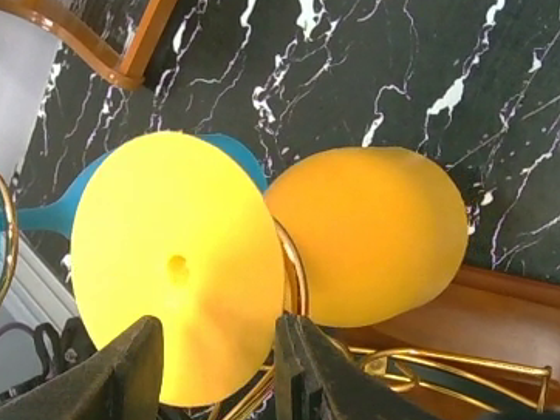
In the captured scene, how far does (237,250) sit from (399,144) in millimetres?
282

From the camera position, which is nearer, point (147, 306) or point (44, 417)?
point (44, 417)

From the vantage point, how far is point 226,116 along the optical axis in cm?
49.8

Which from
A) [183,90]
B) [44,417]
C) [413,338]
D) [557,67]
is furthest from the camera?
[183,90]

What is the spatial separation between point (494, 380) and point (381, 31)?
23.8 centimetres

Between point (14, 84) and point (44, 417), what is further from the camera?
point (14, 84)

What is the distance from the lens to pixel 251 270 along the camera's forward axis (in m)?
0.156

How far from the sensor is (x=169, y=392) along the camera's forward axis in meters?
0.166

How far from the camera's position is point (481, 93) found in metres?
0.387

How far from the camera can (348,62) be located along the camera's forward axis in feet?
1.432

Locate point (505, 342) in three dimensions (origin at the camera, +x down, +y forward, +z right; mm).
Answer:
(81, 371, 137)

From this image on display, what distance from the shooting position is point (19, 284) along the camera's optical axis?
683 millimetres

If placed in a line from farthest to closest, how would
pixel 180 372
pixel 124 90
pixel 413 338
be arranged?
pixel 124 90 → pixel 413 338 → pixel 180 372

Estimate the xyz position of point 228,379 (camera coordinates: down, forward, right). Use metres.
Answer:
(0.045, 0.159, -0.014)

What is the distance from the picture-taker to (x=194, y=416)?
1.600 feet

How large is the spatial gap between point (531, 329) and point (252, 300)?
26.3 centimetres

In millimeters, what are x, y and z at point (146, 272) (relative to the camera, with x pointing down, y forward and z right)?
(18, 170, -38)

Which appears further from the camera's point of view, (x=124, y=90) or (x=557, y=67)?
(x=124, y=90)

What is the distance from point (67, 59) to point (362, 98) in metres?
0.330

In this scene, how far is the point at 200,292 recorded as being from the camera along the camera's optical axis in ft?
0.534

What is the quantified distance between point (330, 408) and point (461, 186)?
1.088ft

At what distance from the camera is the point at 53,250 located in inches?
25.19

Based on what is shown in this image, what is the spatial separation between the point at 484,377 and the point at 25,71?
1.784 ft
